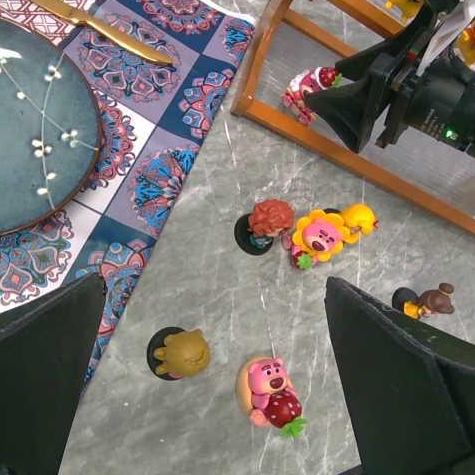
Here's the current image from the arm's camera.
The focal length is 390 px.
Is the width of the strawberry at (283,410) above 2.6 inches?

No

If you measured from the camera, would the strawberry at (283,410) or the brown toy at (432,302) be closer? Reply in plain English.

The strawberry is closest.

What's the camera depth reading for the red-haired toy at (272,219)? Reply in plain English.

That's 15 inches.

